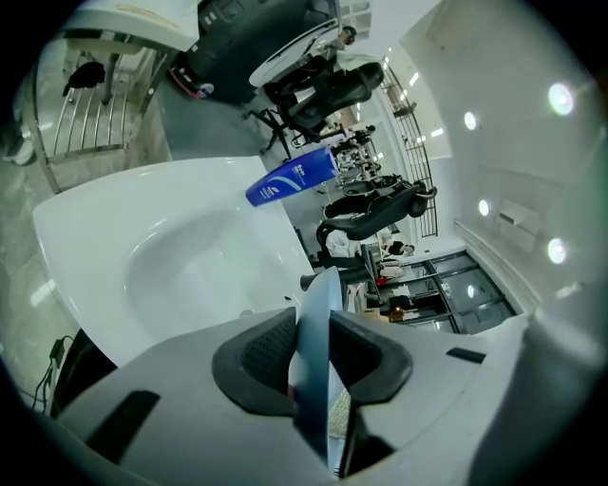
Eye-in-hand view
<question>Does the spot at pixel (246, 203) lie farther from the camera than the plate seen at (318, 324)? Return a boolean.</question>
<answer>true</answer>
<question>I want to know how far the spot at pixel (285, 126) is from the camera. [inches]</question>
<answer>46 in or so.</answer>
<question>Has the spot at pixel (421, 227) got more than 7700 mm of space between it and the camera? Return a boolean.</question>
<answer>false</answer>
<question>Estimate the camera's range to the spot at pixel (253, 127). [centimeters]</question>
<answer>Estimated at 104 cm.</answer>
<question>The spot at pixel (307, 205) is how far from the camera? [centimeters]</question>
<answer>177 cm.</answer>
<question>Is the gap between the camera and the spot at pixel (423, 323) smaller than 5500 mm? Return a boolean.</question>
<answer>true</answer>
